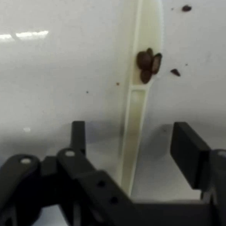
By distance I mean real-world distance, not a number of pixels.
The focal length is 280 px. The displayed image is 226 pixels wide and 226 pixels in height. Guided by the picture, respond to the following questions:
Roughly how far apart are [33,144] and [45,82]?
4.3cm

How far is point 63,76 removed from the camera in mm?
157

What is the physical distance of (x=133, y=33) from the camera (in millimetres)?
153

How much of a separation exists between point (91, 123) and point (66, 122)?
1.5 centimetres

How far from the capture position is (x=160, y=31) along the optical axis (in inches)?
6.10

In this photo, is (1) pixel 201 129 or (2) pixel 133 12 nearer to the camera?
(2) pixel 133 12

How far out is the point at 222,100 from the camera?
7.00 inches

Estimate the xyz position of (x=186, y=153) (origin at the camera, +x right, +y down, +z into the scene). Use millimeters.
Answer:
(37, 21, 150)

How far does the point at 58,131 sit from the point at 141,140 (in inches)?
2.11

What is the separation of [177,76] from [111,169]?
7.3 cm

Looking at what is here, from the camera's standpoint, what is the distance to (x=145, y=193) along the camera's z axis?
0.658 ft

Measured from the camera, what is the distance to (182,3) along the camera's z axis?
15.1cm

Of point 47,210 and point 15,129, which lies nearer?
point 15,129

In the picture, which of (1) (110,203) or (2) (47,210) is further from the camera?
(2) (47,210)

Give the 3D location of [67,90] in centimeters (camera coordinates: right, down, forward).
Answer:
(-2.7, -1.3, 16.1)

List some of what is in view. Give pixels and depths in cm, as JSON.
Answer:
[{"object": "pale plastic knife", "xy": [150, 28], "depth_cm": 15.4}]

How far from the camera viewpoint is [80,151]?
127mm

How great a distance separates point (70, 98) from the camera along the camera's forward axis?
163 millimetres
